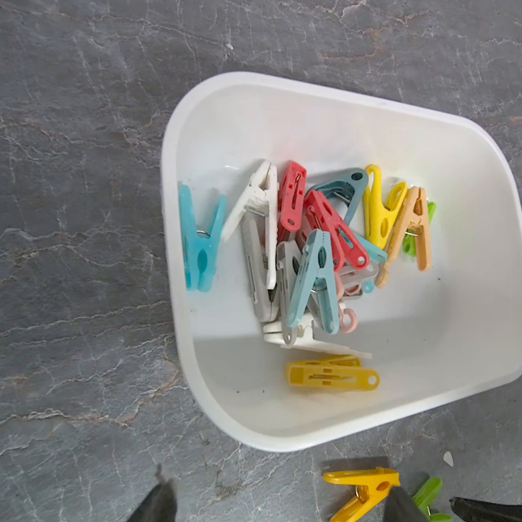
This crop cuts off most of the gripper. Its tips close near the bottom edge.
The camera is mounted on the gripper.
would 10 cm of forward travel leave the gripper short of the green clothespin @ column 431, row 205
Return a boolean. True
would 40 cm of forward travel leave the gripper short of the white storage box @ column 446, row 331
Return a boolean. False
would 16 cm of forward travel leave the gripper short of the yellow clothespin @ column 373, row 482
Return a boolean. False
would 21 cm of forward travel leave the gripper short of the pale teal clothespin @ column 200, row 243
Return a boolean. False
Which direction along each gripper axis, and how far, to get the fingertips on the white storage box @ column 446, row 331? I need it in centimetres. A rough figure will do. In gripper coordinates, the offset from the fingertips to the white storage box @ column 446, row 331 is 13 cm to the right, 6 cm down and 18 cm forward.
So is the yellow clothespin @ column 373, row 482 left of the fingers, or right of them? My answer: right.
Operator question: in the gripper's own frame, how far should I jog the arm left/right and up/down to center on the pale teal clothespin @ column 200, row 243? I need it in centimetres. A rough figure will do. Move the gripper 4 cm to the left and 2 cm up.
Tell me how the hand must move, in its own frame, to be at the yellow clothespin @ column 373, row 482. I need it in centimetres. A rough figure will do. The hand-frame displacement from the fingertips to the yellow clothespin @ column 373, row 482 is 6 cm to the right, 12 cm down and 9 cm forward.
